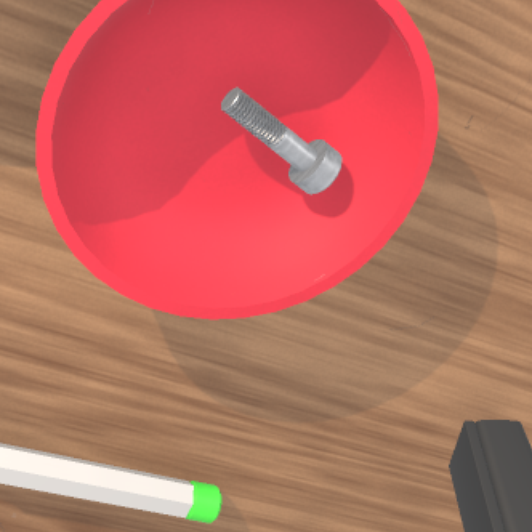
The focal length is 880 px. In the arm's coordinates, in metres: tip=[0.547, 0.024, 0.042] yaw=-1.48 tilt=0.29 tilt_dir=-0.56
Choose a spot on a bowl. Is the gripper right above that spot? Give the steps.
Bowl: at (197, 170)
Spot straight below the gripper: (142, 234)
Error right in the image ≈ 0.013 m
Error up in the image ≈ 0.012 m
Image right, in the arm's axes = (cos(yaw), sin(yaw)) = (cos(-1.48), sin(-1.48)) = (0.091, -0.996)
Image up, in the arm's axes = (-sin(yaw), cos(yaw)) = (0.996, 0.091)
Move = error right · image right + error up · image up = 0.013 · (0.091, -0.996) + 0.012 · (0.996, 0.091) = (0.013, -0.012) m
New position = tip + move = (0.547, 0.024) + (0.013, -0.012) = (0.560, 0.012) m
Distance to move = √(0.013² + (-0.012)²) = 0.018 m
Lined up (within 0.02 m)? 0.018 < 0.02, so yes
